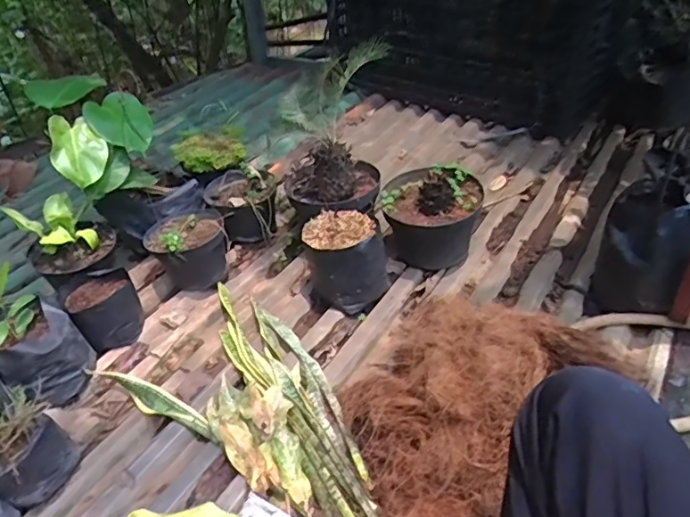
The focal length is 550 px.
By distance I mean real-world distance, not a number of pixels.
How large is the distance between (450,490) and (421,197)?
62.0 cm

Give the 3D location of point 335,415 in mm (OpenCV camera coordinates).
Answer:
(-15, 260, 909)

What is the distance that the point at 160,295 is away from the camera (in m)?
1.23

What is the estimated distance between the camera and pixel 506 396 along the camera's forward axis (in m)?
0.69

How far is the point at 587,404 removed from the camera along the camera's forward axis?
0.44m

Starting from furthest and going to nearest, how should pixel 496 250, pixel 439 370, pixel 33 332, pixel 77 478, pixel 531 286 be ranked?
pixel 496 250, pixel 531 286, pixel 33 332, pixel 77 478, pixel 439 370

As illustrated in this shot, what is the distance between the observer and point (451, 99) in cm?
185.8

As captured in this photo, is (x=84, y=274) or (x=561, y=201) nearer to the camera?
(x=84, y=274)

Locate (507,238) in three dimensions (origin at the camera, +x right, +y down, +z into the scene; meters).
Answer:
(0.373, -0.046, 1.262)

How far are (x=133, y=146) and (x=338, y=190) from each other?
0.42m

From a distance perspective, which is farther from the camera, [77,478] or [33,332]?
[33,332]

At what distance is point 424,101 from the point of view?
6.474 ft

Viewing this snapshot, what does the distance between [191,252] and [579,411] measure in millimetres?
887

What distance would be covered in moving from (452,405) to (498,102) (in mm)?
1313

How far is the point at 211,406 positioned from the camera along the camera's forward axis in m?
0.92

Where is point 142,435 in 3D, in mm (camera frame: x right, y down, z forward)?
(-344, 300, 932)

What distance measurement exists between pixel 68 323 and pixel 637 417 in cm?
91.1

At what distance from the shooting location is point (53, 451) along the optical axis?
2.732ft

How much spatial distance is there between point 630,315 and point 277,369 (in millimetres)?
634

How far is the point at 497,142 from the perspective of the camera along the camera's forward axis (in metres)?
1.66

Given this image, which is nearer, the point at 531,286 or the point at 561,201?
the point at 531,286

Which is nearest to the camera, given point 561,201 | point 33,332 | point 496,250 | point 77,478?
point 77,478

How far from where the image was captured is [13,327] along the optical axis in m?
0.97
